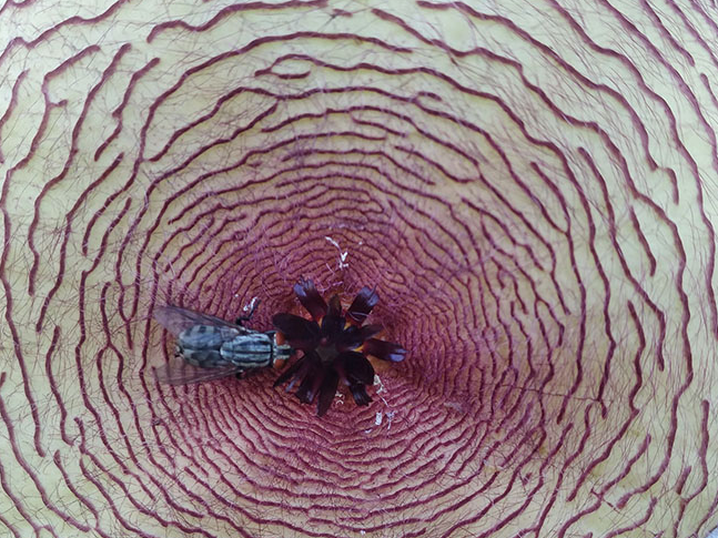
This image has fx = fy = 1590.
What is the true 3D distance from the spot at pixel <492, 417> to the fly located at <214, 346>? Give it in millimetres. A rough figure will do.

Approx. 31 millimetres.

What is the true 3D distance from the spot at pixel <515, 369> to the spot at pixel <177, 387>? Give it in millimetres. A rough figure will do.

Approx. 38 millimetres.

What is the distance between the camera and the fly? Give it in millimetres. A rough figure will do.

Approx. 171 millimetres.

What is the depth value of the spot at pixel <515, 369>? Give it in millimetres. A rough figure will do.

Approx. 171 millimetres.

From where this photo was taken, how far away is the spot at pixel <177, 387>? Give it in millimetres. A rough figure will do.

Approx. 177 millimetres.

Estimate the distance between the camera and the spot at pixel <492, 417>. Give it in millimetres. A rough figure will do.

Approx. 175 millimetres.

